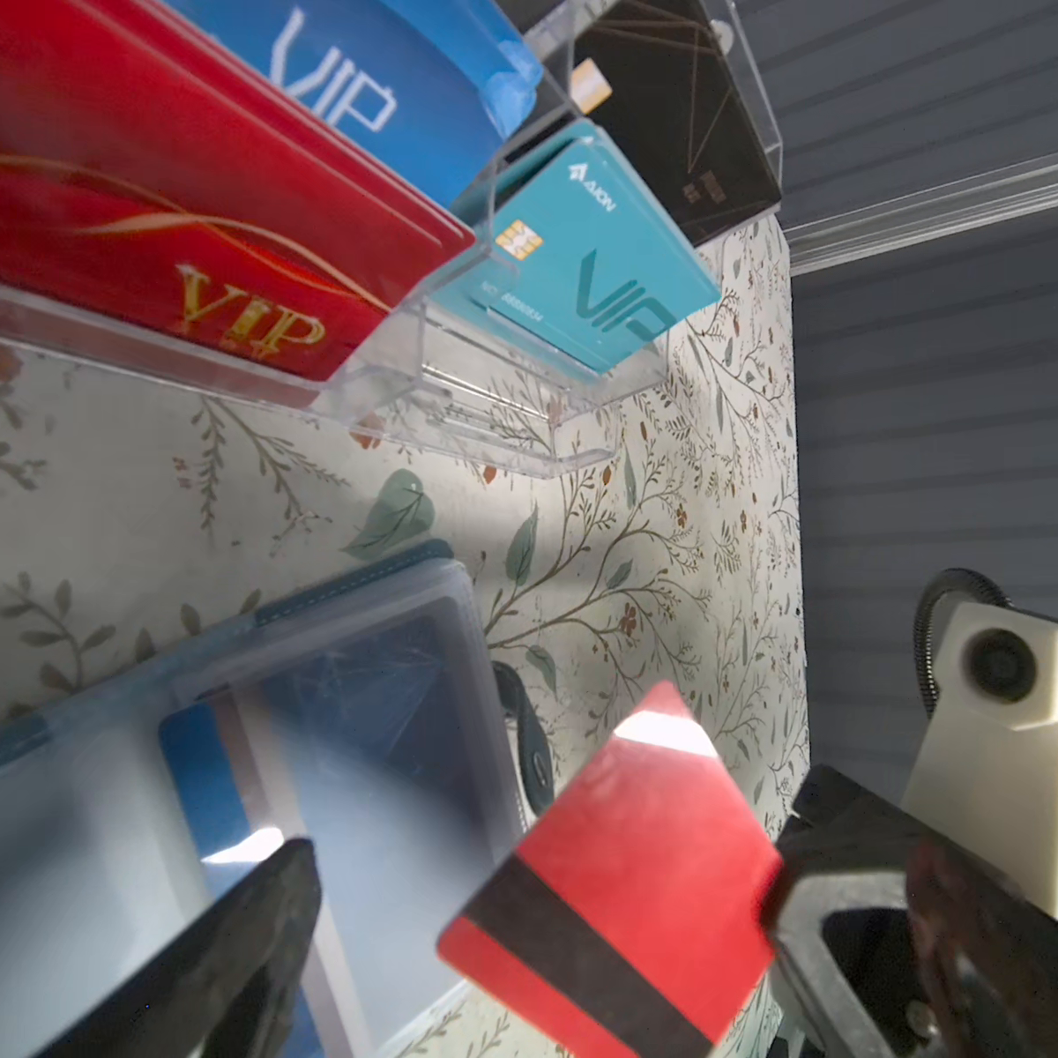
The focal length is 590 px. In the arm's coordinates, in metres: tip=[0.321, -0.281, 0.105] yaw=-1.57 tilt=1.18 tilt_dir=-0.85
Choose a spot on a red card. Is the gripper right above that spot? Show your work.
Red card: at (612, 938)
Spot straight below the gripper: (517, 856)
Gap right in the picture ~ 0.022 m
Gap up in the picture ~ -0.018 m
Picture right, in the arm's axes = (cos(yaw), sin(yaw)) = (cos(-1.57), sin(-1.57)) = (0.001, -1.000)
Picture up, in the arm's axes = (-sin(yaw), cos(yaw)) = (1.000, 0.001)
Move = gap right * picture right + gap up * picture up = 0.022 * (0.001, -1.000) + (-0.018) * (1.000, 0.001) = (-0.018, -0.022) m
New position = tip + move = (0.321, -0.281) + (-0.018, -0.022) = (0.303, -0.303) m
Distance to move = sqrt((-0.018)**2 + (-0.022)**2) = 0.028 m
Lined up (within 0.02 m)? 0.028 >= 0.02, so no
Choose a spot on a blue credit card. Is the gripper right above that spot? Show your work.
Blue credit card: at (418, 75)
Spot straight below the gripper: (517, 856)
Gap right in the picture ~ -0.025 m
Gap up in the picture ~ 0.128 m
Picture right, in the arm's axes = (cos(yaw), sin(yaw)) = (cos(-1.57), sin(-1.57)) = (0.001, -1.000)
Picture up, in the arm's axes = (-sin(yaw), cos(yaw)) = (1.000, 0.001)
Move = gap right * picture right + gap up * picture up = -0.025 * (0.001, -1.000) + 0.128 * (1.000, 0.001) = (0.128, 0.025) m
New position = tip + move = (0.321, -0.281) + (0.128, 0.025) = (0.449, -0.256) m
Distance to move = sqrt(0.128**2 + 0.025**2) = 0.130 m
Lined up (within 0.02 m)? 0.130 >= 0.02, so no
